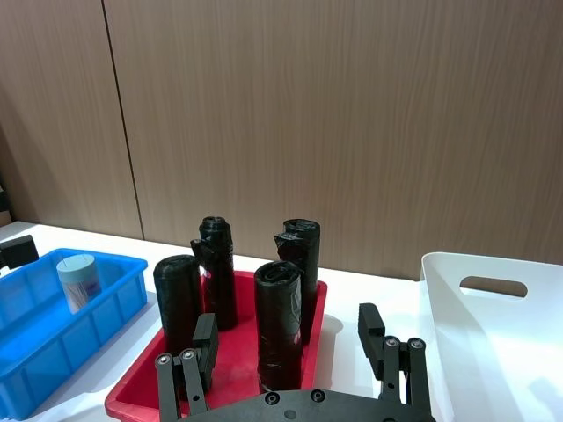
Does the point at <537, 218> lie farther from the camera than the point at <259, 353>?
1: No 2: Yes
2
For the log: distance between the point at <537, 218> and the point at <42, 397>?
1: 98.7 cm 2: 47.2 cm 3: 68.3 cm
3
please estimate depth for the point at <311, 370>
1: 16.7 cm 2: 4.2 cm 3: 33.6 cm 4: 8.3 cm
3
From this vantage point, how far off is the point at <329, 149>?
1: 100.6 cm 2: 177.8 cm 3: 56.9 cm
3
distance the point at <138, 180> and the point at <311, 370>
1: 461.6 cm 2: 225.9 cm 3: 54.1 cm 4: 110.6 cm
3
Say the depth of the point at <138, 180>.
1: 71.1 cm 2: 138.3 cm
1
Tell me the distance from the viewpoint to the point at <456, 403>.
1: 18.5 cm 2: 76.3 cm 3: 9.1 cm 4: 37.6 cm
4
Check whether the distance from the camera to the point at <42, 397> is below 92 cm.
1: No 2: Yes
2
